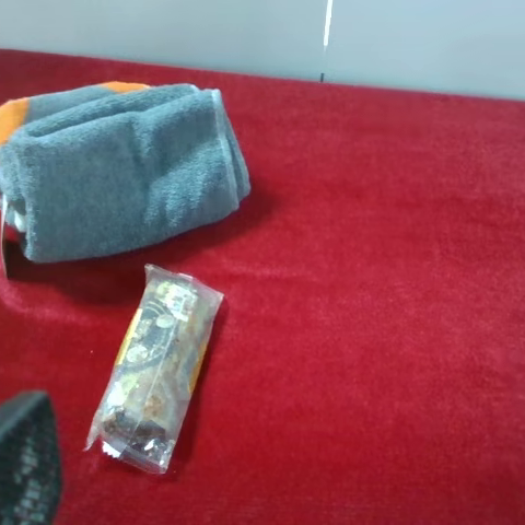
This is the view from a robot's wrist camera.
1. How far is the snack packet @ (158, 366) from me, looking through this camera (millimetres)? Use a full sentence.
In this image, the depth of the snack packet @ (158, 366) is roughly 403 mm.
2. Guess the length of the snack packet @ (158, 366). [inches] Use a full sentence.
The estimate for the length of the snack packet @ (158, 366) is 5.3 in.
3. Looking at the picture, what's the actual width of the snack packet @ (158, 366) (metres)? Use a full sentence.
The span of the snack packet @ (158, 366) from edge to edge is 0.051 m.
